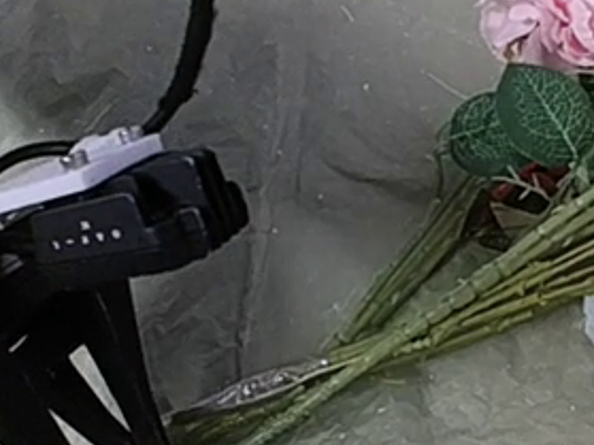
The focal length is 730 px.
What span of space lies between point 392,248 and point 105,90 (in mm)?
171

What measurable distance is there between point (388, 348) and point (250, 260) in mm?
88

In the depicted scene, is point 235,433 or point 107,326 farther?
point 235,433

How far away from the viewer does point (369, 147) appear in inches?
12.40

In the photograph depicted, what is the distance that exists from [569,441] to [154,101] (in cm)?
24.5

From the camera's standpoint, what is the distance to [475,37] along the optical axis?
33.4cm

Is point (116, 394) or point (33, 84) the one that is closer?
point (116, 394)

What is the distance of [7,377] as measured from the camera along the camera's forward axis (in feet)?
0.633

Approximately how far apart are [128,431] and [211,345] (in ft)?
0.181

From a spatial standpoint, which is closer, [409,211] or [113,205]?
[113,205]

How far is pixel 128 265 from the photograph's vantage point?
168mm

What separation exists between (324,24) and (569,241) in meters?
0.192

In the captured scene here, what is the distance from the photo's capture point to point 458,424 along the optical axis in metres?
0.231

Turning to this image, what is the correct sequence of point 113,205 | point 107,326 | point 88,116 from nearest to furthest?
1. point 113,205
2. point 107,326
3. point 88,116

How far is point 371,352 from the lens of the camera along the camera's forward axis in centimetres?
23.7

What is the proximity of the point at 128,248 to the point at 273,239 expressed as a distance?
0.464 feet

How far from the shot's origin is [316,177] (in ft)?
1.033

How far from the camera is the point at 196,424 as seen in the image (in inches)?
10.38

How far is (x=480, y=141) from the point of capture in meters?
0.261

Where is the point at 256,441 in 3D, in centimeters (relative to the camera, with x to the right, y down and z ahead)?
(-1.5, 7.8, 25.1)

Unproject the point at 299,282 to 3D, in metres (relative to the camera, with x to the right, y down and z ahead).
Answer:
(0.001, 0.024, 0.290)

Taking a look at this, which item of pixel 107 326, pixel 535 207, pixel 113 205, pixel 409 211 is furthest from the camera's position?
pixel 409 211

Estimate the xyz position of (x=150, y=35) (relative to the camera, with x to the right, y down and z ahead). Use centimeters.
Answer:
(-7.8, -9.9, 37.0)
